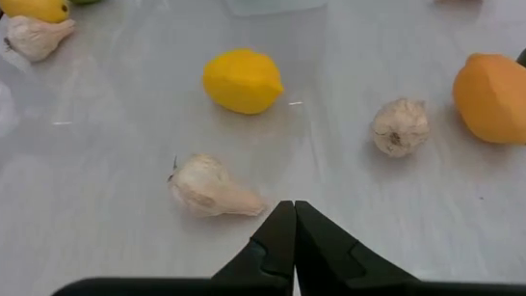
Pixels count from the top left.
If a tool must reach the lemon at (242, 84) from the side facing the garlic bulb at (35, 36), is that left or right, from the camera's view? Left.
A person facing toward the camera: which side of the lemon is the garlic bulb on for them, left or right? Right.
